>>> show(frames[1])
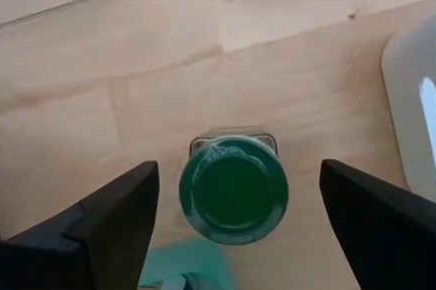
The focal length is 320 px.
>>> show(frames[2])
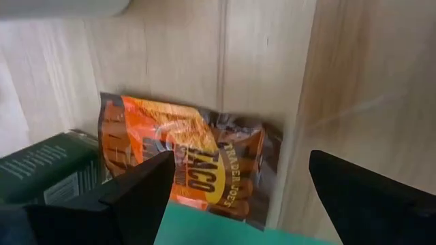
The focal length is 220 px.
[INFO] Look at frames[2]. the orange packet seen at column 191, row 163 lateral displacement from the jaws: 1.1 inches to the left
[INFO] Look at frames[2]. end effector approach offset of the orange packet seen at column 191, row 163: 1.1 inches
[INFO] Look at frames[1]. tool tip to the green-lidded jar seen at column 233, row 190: 1.0 inches
